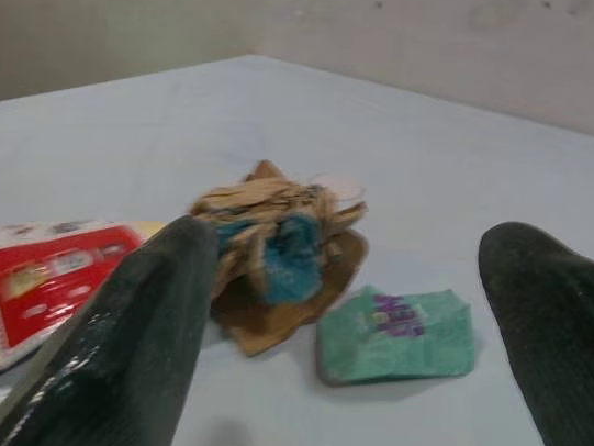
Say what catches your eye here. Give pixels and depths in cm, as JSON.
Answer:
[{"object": "teal packet", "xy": [400, 337], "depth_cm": 22.3}]

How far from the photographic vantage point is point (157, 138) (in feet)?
1.47

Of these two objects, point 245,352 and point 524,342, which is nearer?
point 524,342

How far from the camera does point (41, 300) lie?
22.2cm

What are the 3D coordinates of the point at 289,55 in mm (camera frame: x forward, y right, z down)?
(837, -14, -318)

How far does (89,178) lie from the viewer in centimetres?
36.8

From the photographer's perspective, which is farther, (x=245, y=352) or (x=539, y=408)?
(x=245, y=352)

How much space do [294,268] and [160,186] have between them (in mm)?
198

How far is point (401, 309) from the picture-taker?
0.24 metres

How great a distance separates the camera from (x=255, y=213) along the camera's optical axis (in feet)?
0.73

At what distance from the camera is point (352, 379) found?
209 millimetres

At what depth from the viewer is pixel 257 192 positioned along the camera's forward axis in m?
0.24

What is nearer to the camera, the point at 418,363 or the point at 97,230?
the point at 418,363

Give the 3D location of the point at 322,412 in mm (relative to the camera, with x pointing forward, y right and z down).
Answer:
(203, 12, 86)

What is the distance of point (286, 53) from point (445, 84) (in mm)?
307

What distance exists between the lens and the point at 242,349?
0.23 meters

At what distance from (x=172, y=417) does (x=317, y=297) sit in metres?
0.16

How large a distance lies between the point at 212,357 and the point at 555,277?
186 mm
